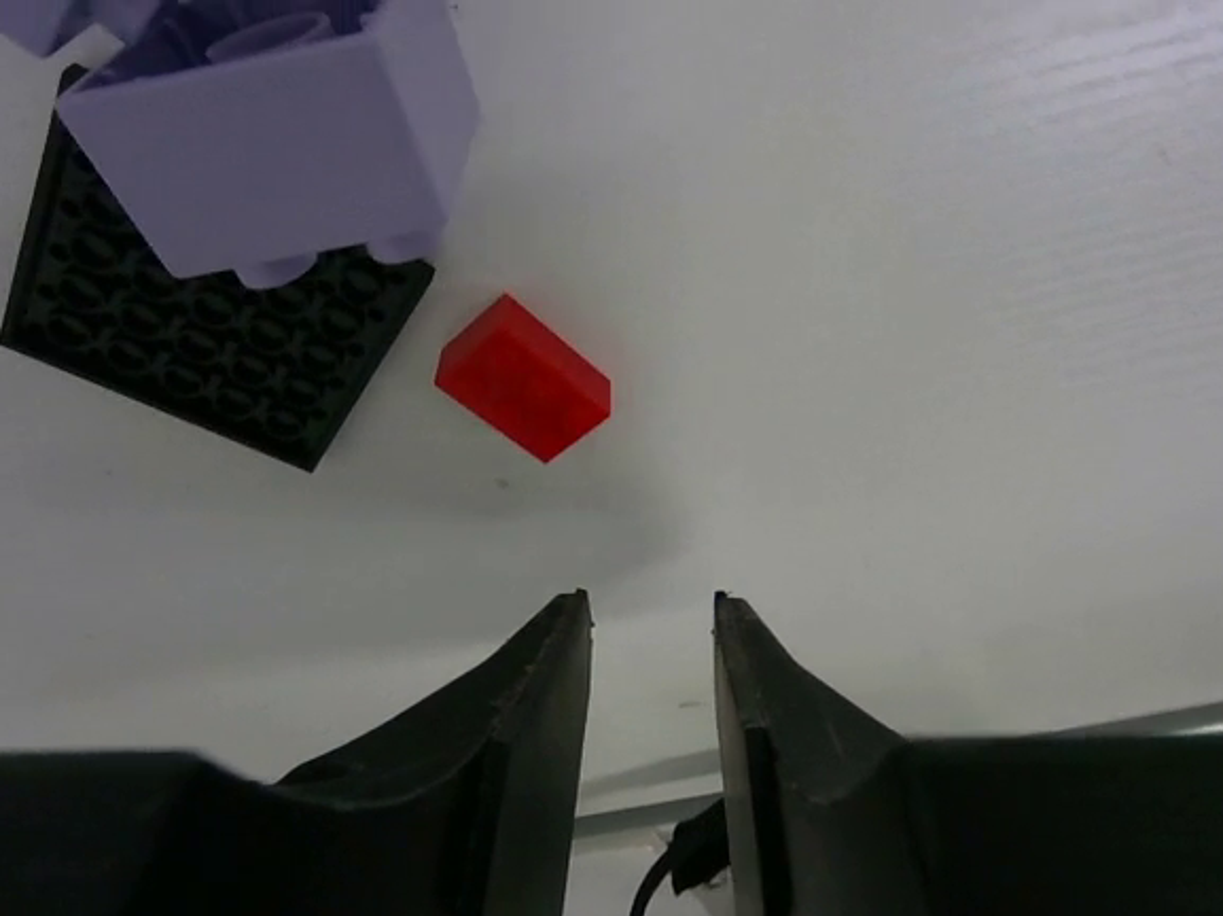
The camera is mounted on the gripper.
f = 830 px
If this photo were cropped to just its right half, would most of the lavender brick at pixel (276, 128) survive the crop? no
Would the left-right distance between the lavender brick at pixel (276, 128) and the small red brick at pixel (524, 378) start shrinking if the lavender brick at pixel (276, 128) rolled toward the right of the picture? yes
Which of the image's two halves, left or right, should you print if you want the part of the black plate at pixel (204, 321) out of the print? right
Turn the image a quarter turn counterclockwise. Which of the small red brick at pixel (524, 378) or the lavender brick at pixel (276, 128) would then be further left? the lavender brick
